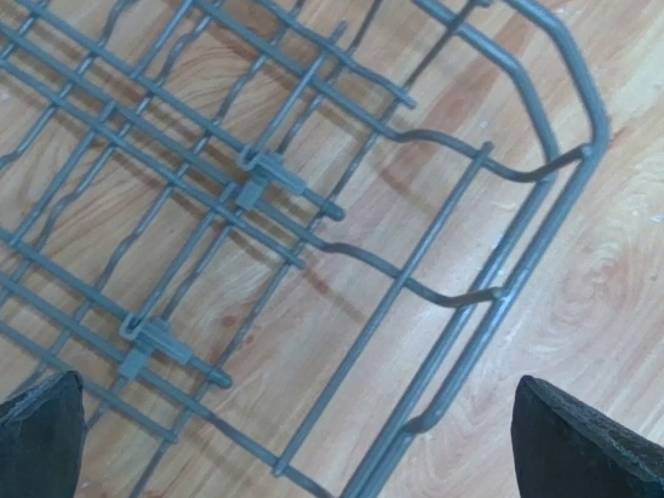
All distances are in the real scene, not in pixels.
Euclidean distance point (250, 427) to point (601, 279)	0.173 m
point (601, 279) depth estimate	0.364 m
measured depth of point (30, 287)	0.314 m
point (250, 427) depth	0.323 m
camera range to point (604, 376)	0.357 m
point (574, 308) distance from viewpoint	0.359 m
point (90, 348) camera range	0.315 m
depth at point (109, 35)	0.329 m
